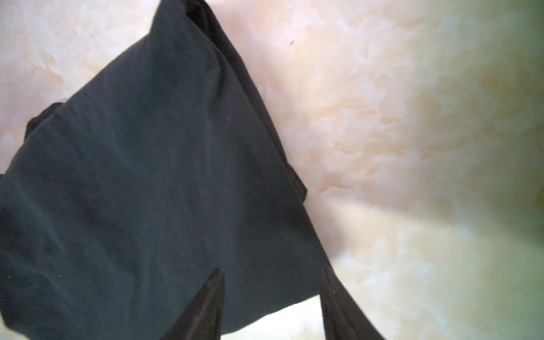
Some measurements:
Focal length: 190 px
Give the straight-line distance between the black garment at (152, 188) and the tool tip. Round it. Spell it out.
thirteen centimetres
